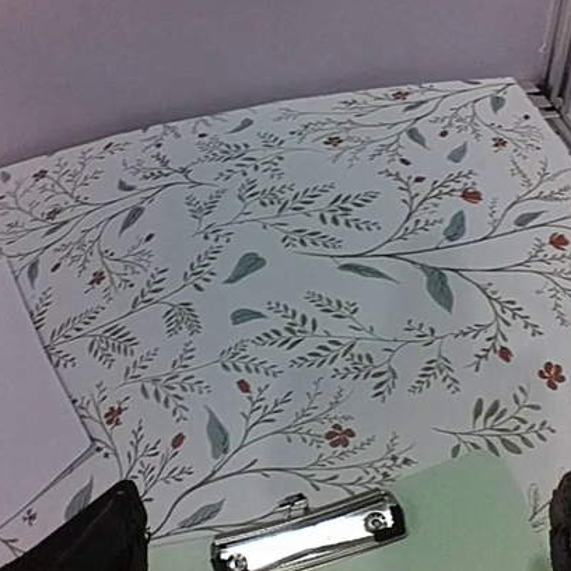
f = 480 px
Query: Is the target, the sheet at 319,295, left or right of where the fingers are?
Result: left
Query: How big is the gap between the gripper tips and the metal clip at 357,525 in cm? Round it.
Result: 14
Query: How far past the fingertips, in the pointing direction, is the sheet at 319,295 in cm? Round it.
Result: 20
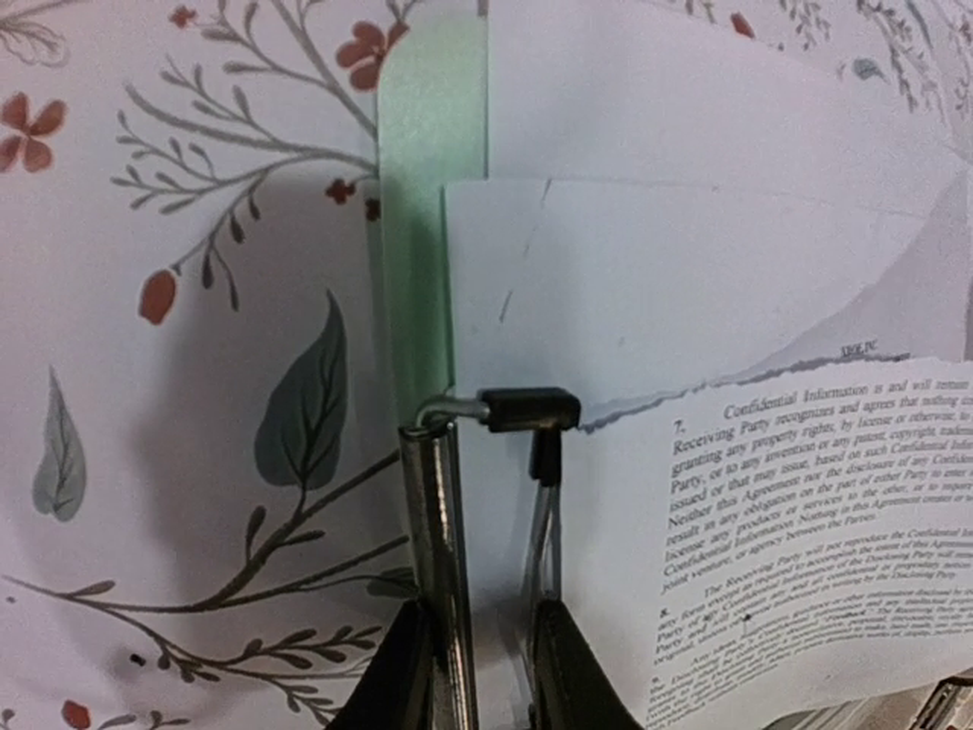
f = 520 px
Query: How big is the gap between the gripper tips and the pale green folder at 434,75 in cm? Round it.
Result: 10
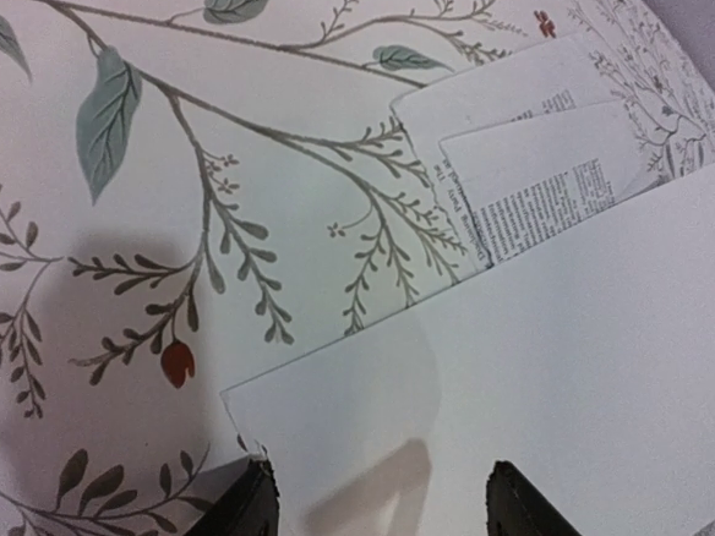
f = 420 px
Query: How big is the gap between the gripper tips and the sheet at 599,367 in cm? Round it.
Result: 12
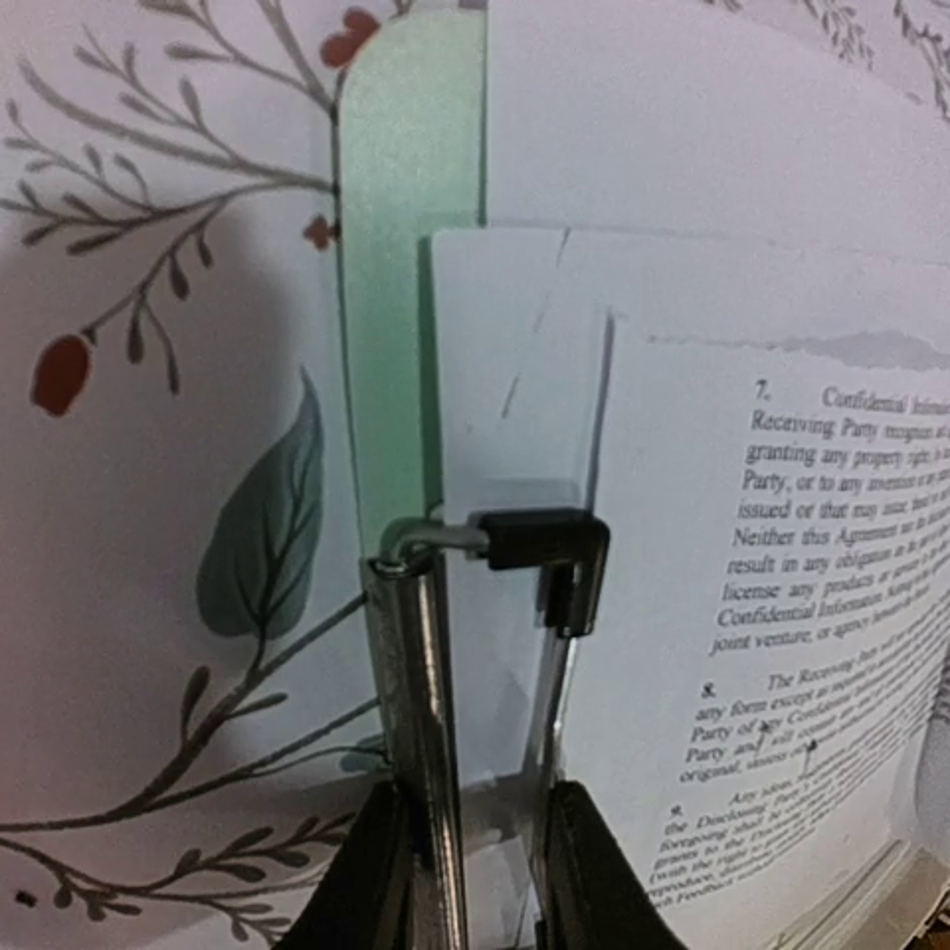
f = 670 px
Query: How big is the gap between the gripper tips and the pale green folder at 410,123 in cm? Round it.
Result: 10
